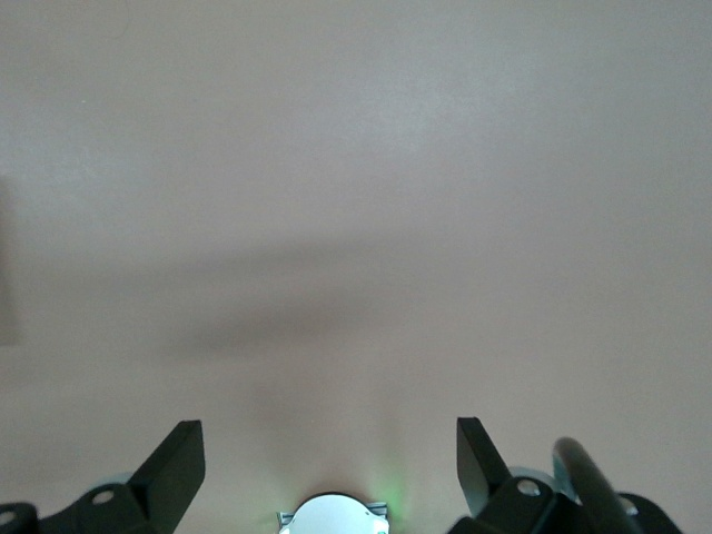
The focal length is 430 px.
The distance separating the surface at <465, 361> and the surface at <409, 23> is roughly 19 inches.
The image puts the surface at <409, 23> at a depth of 22 inches.
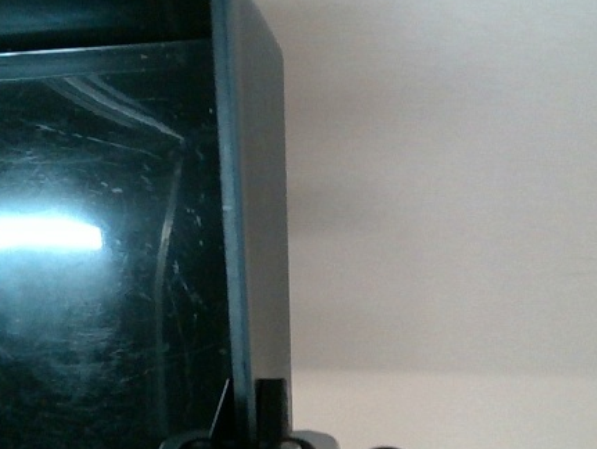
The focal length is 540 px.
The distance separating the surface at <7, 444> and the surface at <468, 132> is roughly 11 inches.
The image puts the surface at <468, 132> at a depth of 12 inches.
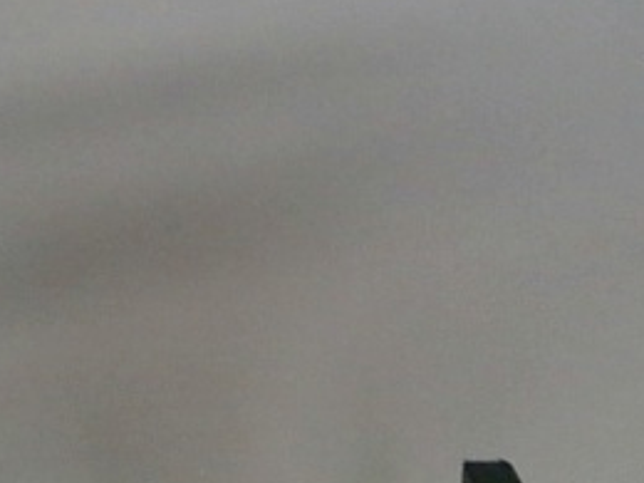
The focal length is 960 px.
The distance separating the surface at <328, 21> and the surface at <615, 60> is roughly 7 inches.
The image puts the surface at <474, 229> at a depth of 25 inches.
